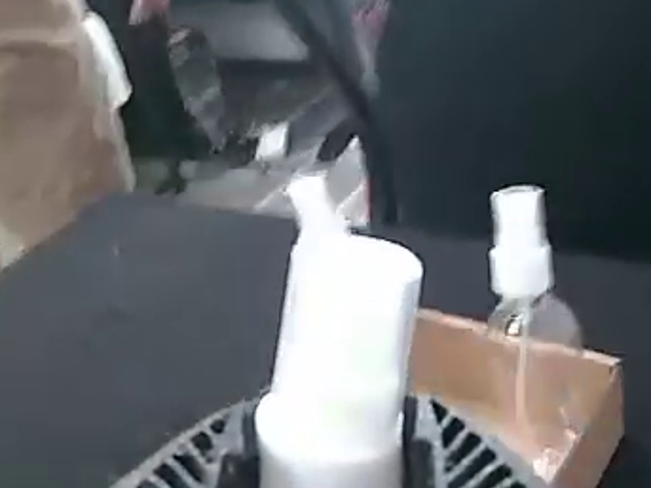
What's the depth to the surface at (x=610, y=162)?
71.5 cm

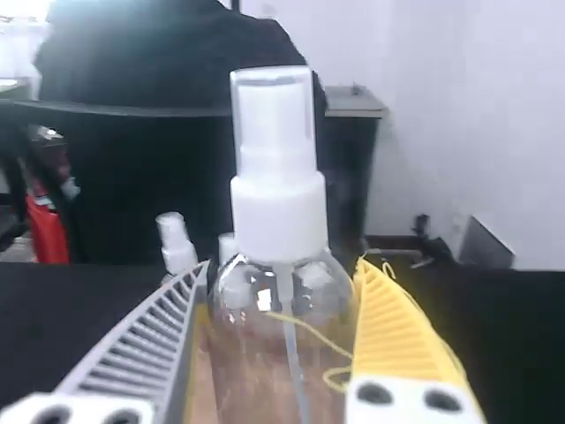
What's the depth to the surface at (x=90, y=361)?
8.1 cm

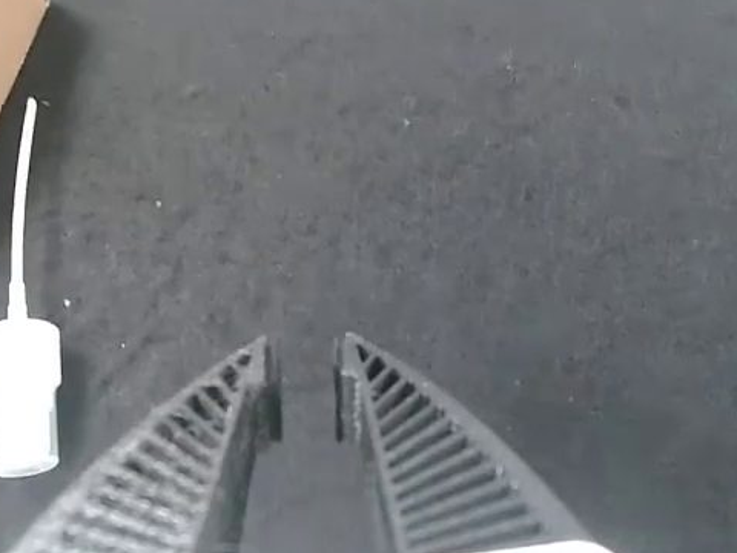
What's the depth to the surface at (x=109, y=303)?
22.6 cm

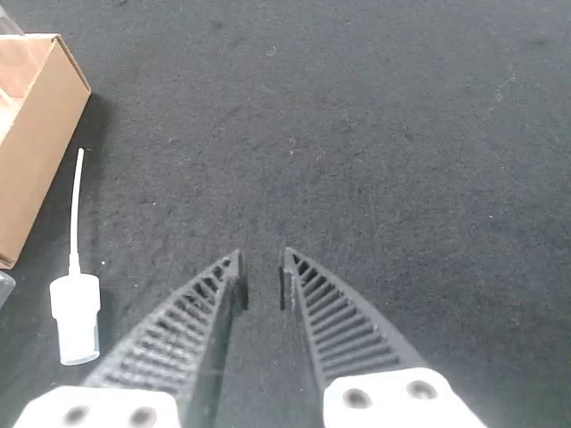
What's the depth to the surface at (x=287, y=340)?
20.3 cm

